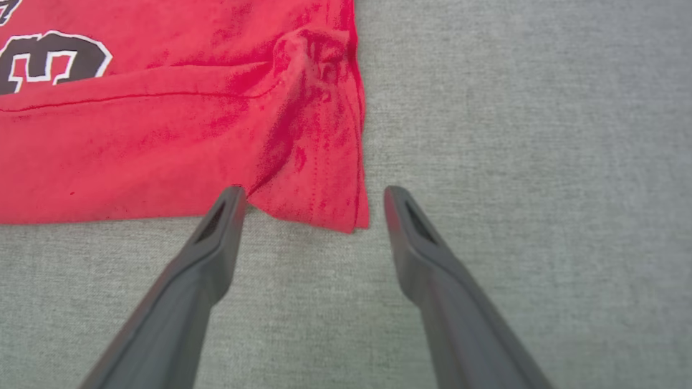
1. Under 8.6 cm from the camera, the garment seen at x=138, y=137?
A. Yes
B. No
B
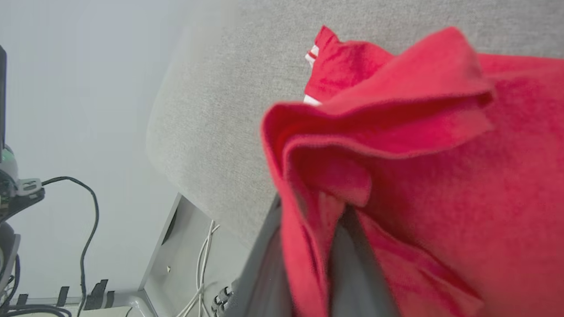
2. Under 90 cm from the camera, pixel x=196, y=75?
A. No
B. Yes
B
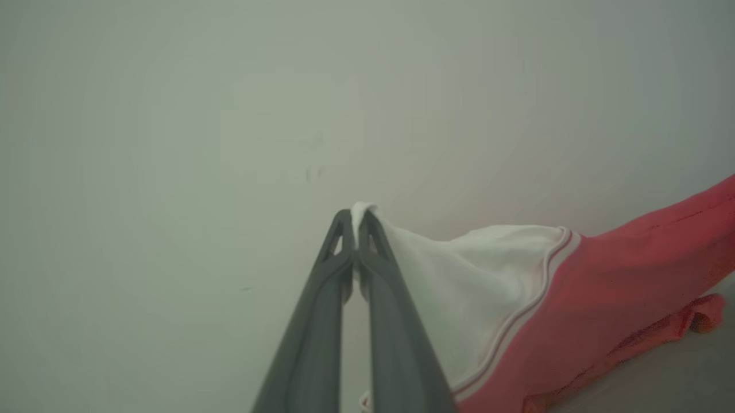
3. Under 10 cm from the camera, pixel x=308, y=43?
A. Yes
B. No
B
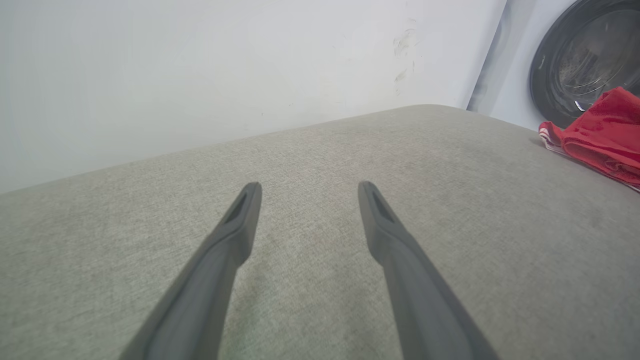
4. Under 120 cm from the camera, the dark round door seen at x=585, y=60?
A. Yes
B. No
A
